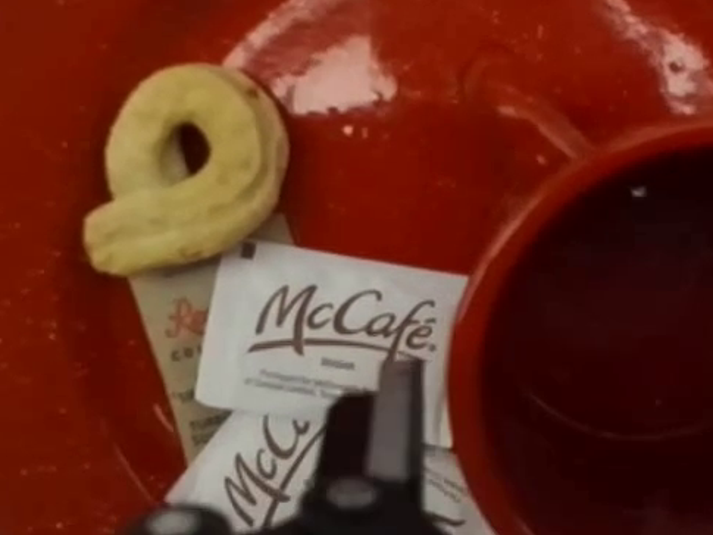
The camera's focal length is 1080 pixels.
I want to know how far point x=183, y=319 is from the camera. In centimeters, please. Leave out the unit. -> 27.4
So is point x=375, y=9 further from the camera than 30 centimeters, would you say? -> No.
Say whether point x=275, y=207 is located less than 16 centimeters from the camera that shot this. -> No.
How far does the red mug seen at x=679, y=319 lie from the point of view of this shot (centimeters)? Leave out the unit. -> 24.6
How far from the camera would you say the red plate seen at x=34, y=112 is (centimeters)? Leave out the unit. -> 26.6
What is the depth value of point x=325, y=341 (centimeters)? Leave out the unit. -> 26.8
